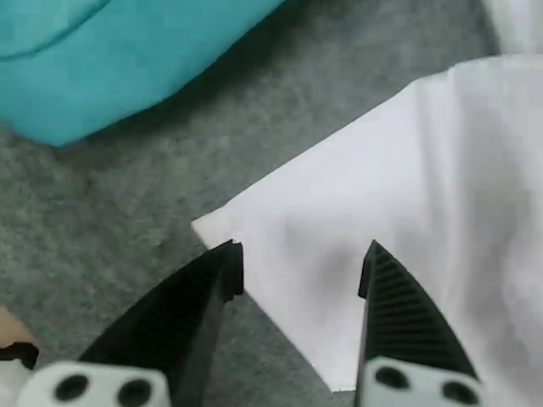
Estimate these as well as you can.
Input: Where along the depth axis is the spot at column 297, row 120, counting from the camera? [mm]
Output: 137
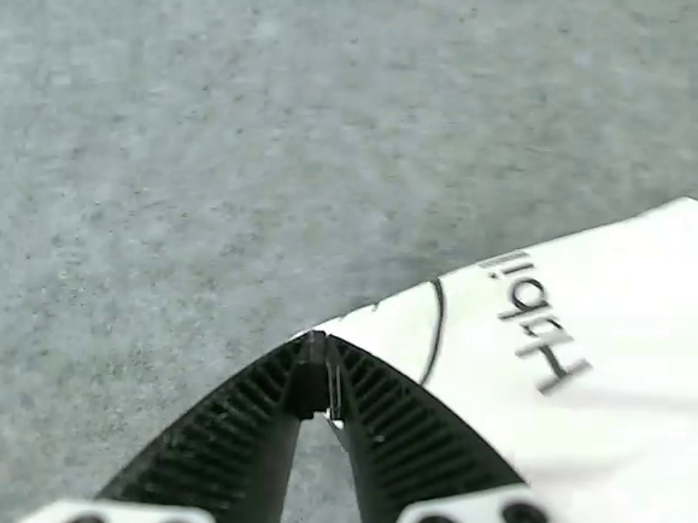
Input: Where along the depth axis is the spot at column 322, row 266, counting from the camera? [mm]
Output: 226
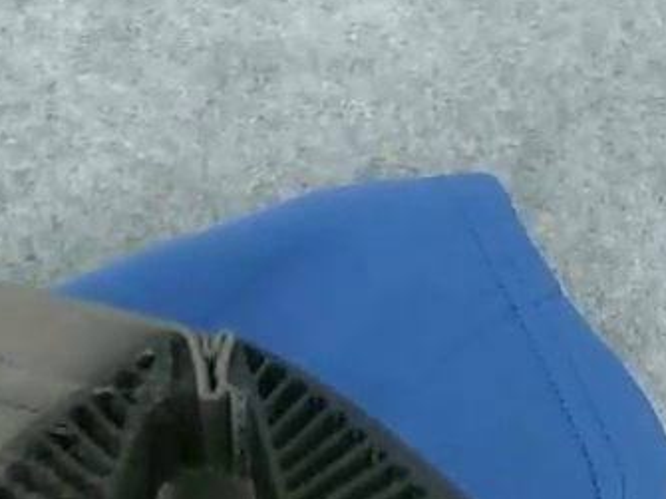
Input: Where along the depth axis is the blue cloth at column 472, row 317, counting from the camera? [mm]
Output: 236
